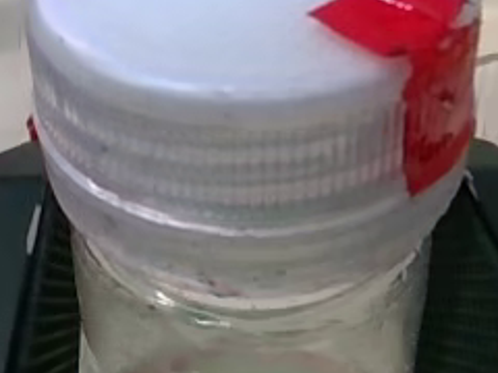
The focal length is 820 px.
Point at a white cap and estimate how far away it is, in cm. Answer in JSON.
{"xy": [220, 137], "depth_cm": 5.6}
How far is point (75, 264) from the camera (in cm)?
7.6
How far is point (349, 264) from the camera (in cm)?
6.3
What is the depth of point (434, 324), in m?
0.076
